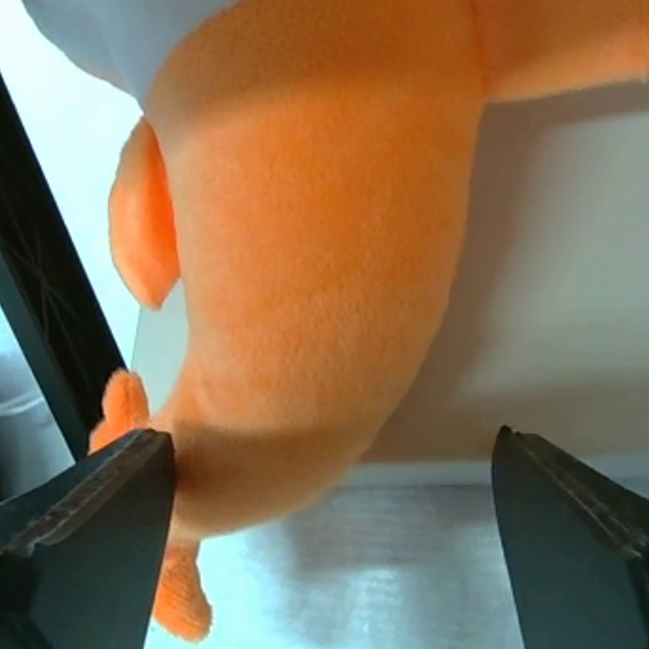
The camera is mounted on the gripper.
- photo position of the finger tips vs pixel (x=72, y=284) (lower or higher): lower
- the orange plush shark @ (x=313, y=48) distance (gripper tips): 2.9 in
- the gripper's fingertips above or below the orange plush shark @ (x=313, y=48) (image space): below
